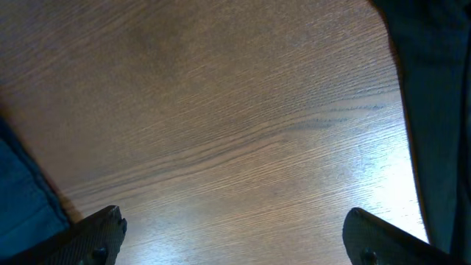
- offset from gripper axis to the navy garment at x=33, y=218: left by 28.2 centimeters, down by 17.7 centimeters
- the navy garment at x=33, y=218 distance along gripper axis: 17.8 centimeters
